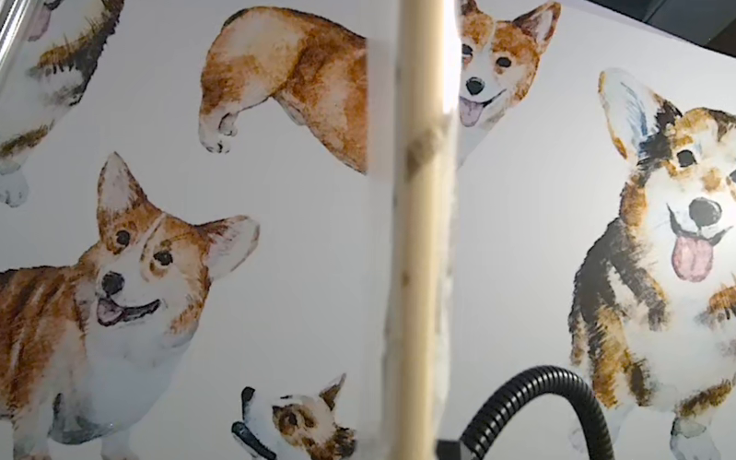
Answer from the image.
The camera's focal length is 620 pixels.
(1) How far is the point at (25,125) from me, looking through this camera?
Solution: 75.4 cm.
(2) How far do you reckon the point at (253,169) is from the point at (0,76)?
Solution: 32.5 cm.
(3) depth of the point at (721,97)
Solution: 68.3 cm.
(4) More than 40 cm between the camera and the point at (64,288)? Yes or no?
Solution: Yes.
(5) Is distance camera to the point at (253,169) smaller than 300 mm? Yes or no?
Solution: No.
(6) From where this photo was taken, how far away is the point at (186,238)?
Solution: 72.2 cm.
